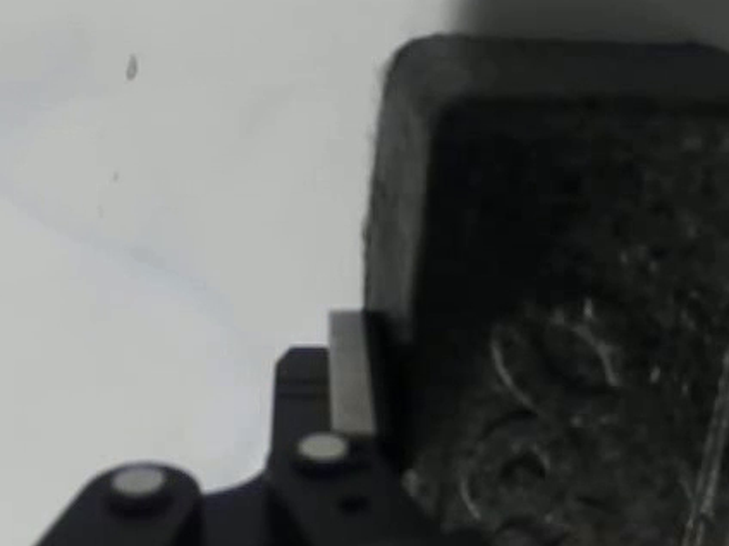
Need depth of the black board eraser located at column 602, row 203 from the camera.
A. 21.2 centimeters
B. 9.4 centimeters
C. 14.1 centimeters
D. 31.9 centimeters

C. 14.1 centimeters

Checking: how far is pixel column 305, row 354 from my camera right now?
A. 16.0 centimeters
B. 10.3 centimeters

A. 16.0 centimeters

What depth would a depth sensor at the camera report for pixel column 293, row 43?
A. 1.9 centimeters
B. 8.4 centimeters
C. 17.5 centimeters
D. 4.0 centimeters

C. 17.5 centimeters

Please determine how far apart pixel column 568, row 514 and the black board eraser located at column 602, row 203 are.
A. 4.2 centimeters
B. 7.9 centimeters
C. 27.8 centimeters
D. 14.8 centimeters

A. 4.2 centimeters

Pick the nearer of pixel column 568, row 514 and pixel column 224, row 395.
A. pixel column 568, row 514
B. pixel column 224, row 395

A. pixel column 568, row 514

